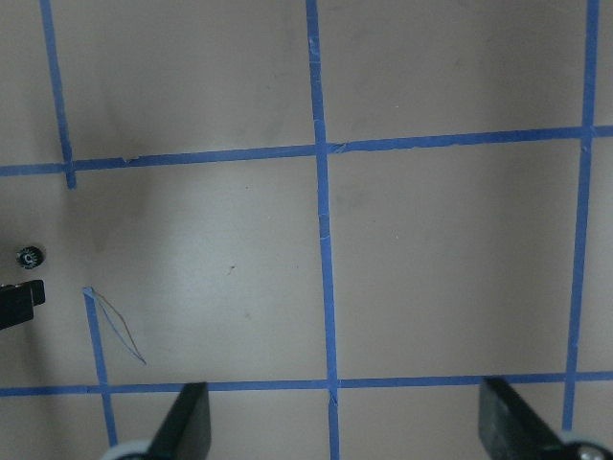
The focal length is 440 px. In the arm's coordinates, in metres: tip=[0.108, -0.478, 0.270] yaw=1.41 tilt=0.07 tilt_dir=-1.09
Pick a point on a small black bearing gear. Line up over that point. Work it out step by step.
Small black bearing gear: pixel (31, 256)
Spot straight below the gripper: (338, 250)
Gap right in the picture ≈ -0.309 m
Gap up in the picture ≈ -0.002 m
Picture right, in the arm's axes = (cos(yaw), sin(yaw)) = (cos(1.41), sin(1.41)) = (0.160, 0.987)
Picture up, in the arm's axes = (-sin(yaw), cos(yaw)) = (-0.987, 0.160)
Move = gap right × picture right + gap up × picture up = -0.309 × (0.160, 0.987) + (-0.002) × (-0.987, 0.160) = (-0.047, -0.305) m
Goal = tip + move = (0.108, -0.478) + (-0.047, -0.305) = (0.061, -0.783) m
Distance to move = √((-0.047)² + (-0.305)²) = 0.309 m
Lined up already (within 0.02 m)? 0.309 ≥ 0.02, so no
